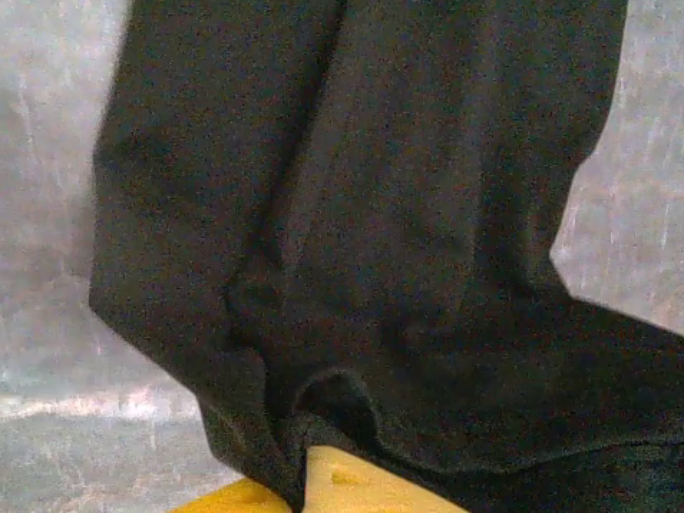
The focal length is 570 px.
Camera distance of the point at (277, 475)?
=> Around 8.1 centimeters
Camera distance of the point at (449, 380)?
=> Around 17.8 centimeters
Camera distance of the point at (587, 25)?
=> Around 23.4 centimeters
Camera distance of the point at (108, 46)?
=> Around 14.1 centimeters
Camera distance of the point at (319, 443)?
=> Around 9.9 centimeters
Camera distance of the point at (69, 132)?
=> Around 13.9 centimeters
